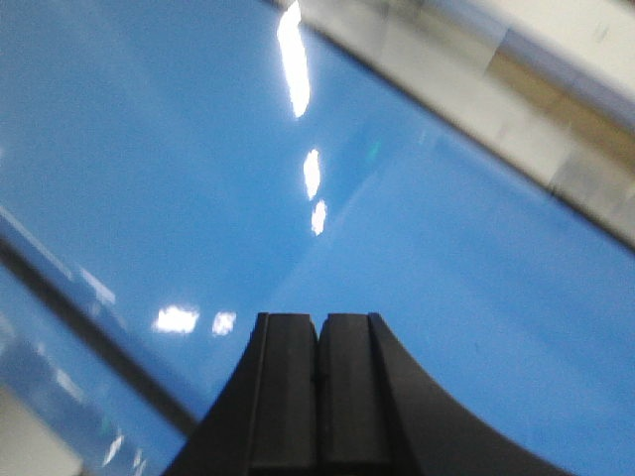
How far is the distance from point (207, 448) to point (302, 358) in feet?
0.09

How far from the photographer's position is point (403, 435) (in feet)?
0.23

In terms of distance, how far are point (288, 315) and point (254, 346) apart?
0.01 meters

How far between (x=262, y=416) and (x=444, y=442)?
29mm

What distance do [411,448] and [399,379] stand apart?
2.0cm

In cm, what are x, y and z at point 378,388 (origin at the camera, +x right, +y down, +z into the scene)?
(1.1, 3.0, 9.0)

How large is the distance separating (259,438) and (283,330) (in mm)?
29

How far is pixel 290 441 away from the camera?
0.07 m

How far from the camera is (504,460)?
0.215 ft

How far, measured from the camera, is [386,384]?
86 millimetres

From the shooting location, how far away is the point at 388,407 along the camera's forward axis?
0.269ft

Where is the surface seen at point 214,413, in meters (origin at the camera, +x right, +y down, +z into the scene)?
(-0.016, 0.031, 0.080)

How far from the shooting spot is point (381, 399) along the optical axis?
87 mm

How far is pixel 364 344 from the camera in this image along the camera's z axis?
0.331ft

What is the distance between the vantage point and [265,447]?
7.3 centimetres

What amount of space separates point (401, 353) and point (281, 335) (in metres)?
0.02

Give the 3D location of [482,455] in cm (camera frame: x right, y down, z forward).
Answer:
(2.2, 3.1, 6.6)

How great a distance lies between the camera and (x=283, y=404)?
0.08 meters
